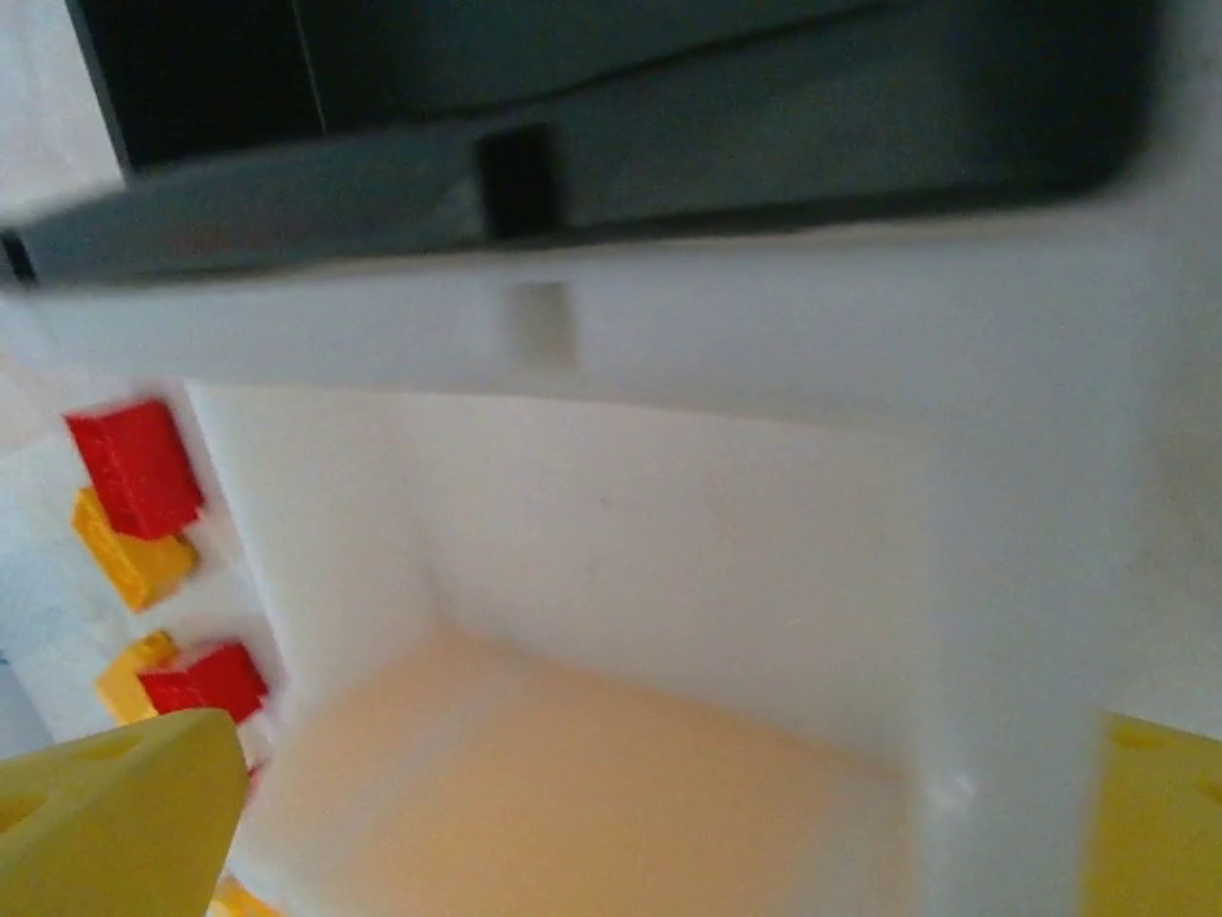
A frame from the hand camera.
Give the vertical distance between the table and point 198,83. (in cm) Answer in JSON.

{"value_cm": 2.0}

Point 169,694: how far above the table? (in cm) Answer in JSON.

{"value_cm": 2.4}

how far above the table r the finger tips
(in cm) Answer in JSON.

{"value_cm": 6.2}

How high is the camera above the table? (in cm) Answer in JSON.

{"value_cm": 11.8}

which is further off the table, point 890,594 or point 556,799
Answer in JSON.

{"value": "point 556,799"}

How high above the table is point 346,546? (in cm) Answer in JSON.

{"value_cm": 1.9}

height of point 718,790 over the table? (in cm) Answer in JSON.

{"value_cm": 1.7}

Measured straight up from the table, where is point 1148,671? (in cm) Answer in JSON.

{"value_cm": 0.0}

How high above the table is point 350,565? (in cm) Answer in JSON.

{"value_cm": 2.0}

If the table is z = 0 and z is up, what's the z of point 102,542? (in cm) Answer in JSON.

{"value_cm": 2.1}

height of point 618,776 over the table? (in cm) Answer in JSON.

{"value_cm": 2.3}

